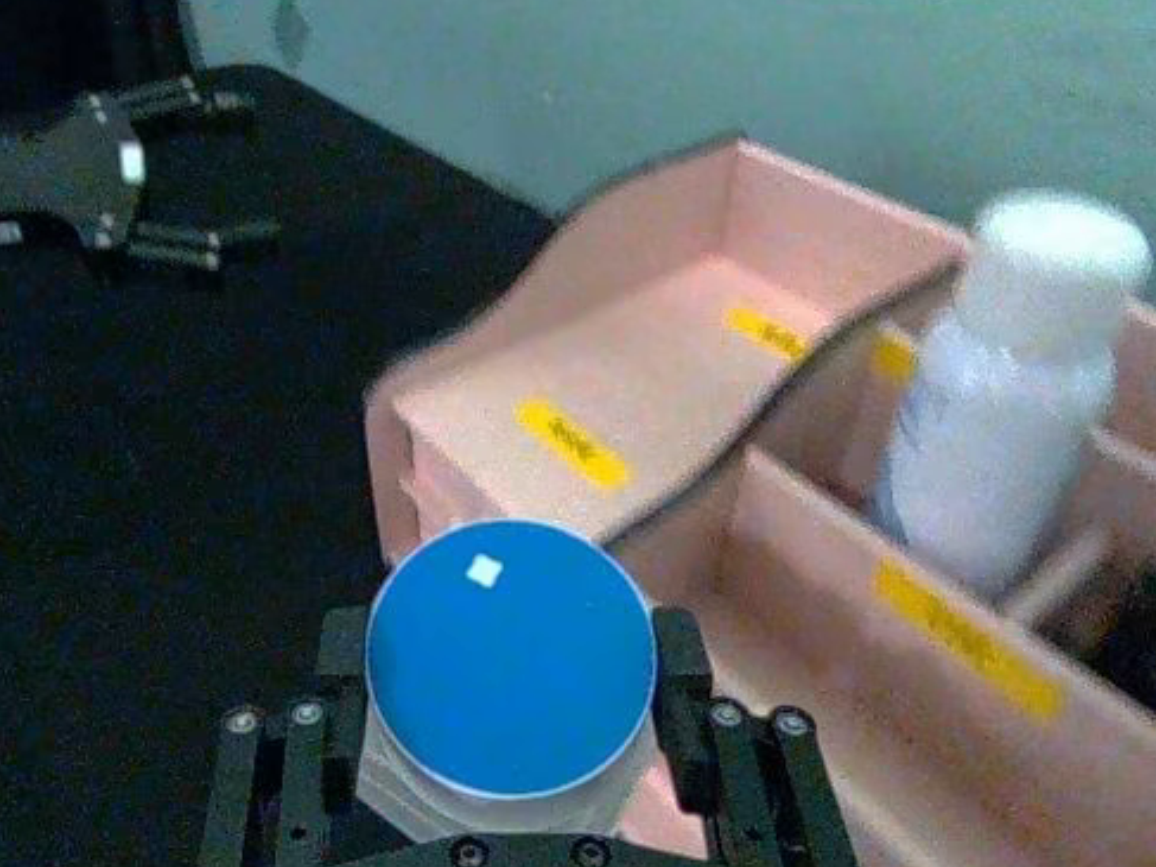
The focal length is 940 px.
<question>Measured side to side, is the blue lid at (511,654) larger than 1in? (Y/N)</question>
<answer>Y</answer>
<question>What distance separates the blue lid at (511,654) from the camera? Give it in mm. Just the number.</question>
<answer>149</answer>
